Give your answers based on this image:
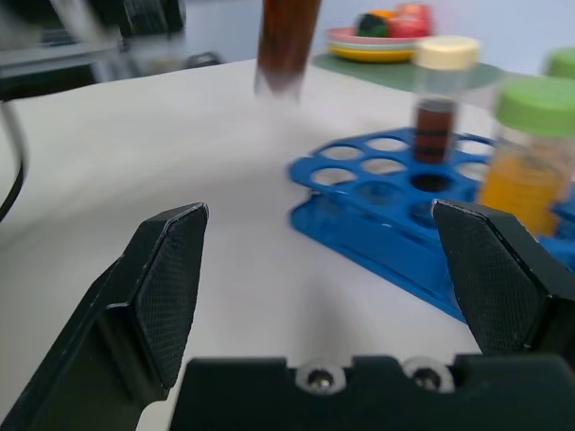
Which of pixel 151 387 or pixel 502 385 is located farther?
pixel 151 387

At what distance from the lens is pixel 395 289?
0.708 ft

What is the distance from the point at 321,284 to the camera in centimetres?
22.2

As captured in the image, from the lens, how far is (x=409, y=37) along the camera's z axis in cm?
65.4

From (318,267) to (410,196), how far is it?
0.071m

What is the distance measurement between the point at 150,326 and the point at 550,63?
8.37 inches

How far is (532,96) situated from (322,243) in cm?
14.7

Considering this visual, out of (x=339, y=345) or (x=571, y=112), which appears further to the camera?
(x=339, y=345)

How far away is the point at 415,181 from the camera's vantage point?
23.5cm

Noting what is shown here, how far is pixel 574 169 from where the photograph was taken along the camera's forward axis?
14.7cm

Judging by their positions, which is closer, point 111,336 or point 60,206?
point 111,336

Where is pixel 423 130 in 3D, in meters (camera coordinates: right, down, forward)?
(0.087, -0.054, 0.237)

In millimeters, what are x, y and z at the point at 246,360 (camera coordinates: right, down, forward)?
(-6, 21, 55)

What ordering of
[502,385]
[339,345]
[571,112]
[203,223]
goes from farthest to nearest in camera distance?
[339,345] > [571,112] > [203,223] > [502,385]

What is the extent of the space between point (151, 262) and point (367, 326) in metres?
0.151

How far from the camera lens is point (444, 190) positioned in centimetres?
22.8

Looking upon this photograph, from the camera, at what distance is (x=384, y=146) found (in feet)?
0.989

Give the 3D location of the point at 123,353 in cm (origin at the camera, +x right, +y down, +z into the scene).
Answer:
(-2.7, 2.3, 6.2)

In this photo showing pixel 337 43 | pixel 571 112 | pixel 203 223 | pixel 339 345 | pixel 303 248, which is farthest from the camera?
pixel 337 43

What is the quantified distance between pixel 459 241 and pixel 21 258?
0.897ft

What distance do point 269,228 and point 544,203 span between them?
16.7 cm

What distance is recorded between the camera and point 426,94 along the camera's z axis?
226mm

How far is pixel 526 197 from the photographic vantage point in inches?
6.14
